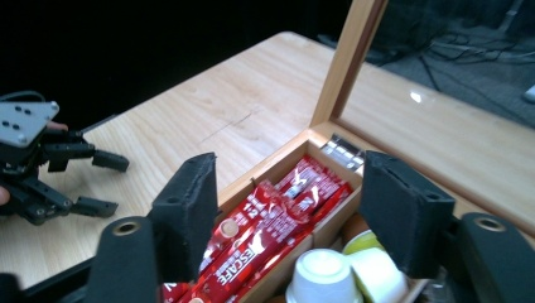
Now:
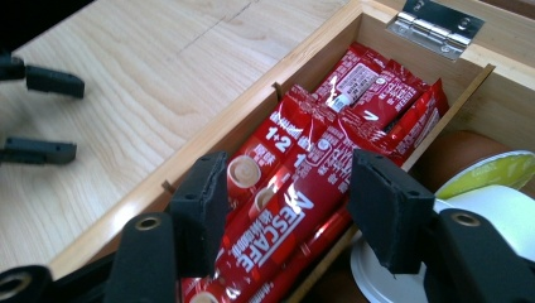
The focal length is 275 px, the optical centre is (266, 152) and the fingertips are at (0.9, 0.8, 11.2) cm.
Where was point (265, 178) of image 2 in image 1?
[240, 232]
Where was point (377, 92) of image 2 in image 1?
[315, 186]
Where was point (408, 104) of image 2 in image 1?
[331, 194]
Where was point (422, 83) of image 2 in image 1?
[341, 183]
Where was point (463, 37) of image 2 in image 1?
[359, 159]
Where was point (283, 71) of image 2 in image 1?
[258, 170]
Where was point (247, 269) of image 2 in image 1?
[223, 284]
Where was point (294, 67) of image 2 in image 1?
[264, 169]
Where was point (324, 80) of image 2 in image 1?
[285, 176]
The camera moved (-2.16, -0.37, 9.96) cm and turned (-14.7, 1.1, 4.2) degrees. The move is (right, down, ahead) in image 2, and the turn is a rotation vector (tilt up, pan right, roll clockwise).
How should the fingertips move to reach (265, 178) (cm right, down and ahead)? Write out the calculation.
In image 1: (240, 232)
Lens distortion: small
With the camera's turn undone = (240, 232) rotated by (14.7, -1.1, -4.2) degrees = (239, 161)
Shift in x = 239 - 265 = -26 px
Pixels from centre = 239 - 266 = -27 px
Depth = (focal length · move right - pixels from centre · move ahead) / shift = (275 · (-2.16) - (-27) · 9.96) / (-26) = (-594 - (-268.92)) / (-26) = -325.08 / (-26) = 12.5 cm
Right of the camera = (x - centre x) · depth / focal length = (265 - 266) · 12.5 / 275 = 0.0 cm
Down from the camera = (y - centre y) · depth / focal length = (178 - 152) · 12.5 / 275 = 1.2 cm
From the fingertips = (right, down, depth) - fingertips = (0.0, 1.2, 12.5) - (0.9, 0.8, 11.2) = (-0.9, 0.4, 1.3) cm
Would closing now pinch that exact spot? maybe
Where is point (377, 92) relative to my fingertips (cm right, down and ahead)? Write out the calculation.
In image 1: (315, 186)
Lens distortion: small
With the camera's turn undone = (315, 186) rotated by (14.7, -1.1, -4.2) degrees = (309, 112)
Shift in x = 309 - 377 = -68 px
Pixels from centre = 309 - 266 = 43 px
Depth = (focal length · move right - pixels from centre · move ahead) / shift = (275 · (-2.16) - 43 · 9.96) / (-68) = (-594 - 428.28) / (-68) = -1022.28 / (-68) = 15.0 cm
Right of the camera = (x - centre x) · depth / focal length = (377 - 266) · 15.0 / 275 = 6.1 cm
Down from the camera = (y - centre y) · depth / focal length = (92 - 152) · 15.0 / 275 = -3.3 cm
From the fingertips = (right, down, depth) - fingertips = (6.1, -3.3, 15.0) - (0.9, 0.8, 11.2) = (5.2, -4.1, 3.8) cm
Would closing now pinch that exact spot? no
